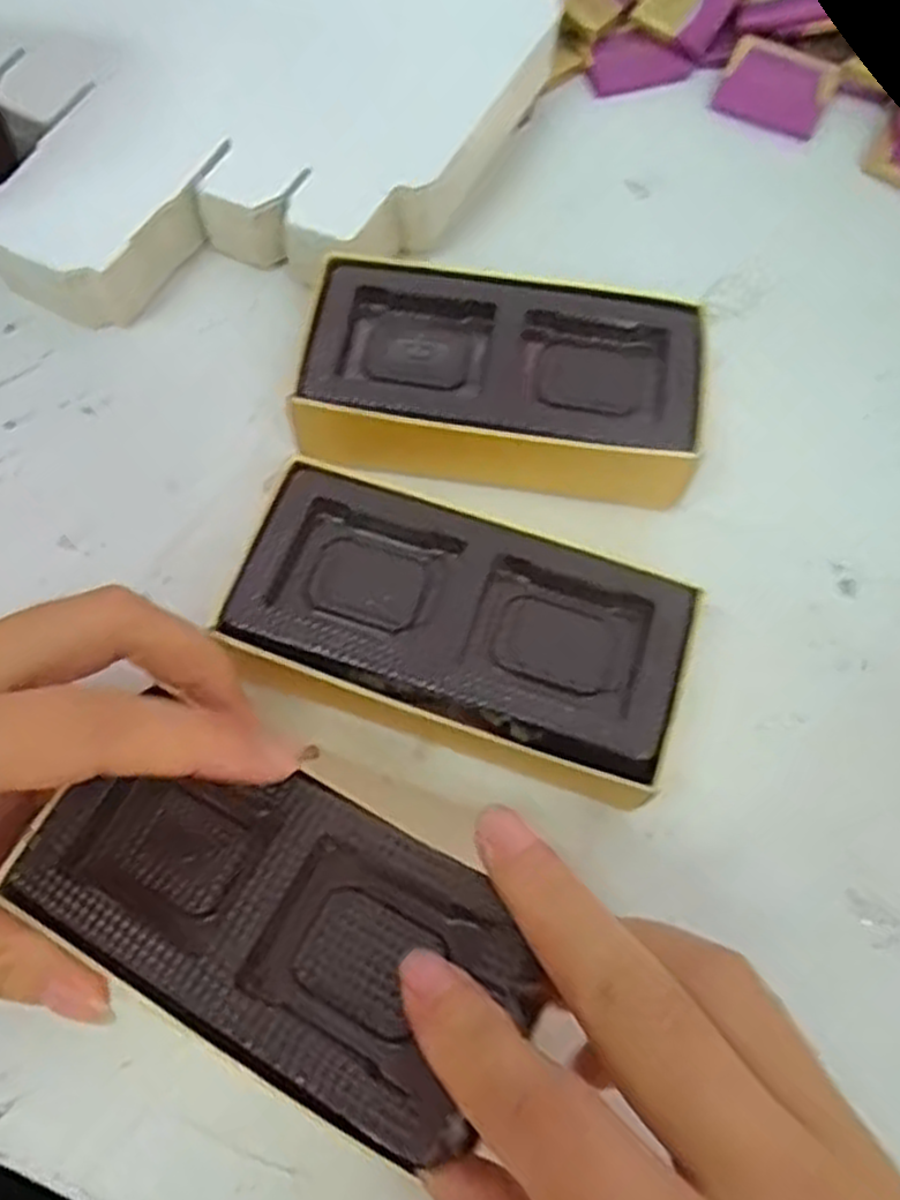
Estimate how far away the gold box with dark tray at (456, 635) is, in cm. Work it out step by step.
Opposite edges: (245, 554), (674, 706)
True size ≈ 12.0 cm
Size in the image = √((674 - 245)² + (706 - 554)²) = 455 px
Focal length ≈ 910 px
Distance = focal length × true size / size in the image = 910 × 12.0 / 455 = 24.0 cm
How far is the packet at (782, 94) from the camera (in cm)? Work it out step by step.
Opposite edges: (724, 67), (826, 104)
True size ≈ 4.1 cm
Size in the image = √((826 - 724)² + (104 - 67)²) = 109 px
Distance = focal length × true size / size in the image = 910 × 4.1 / 109 = 34.2 cm
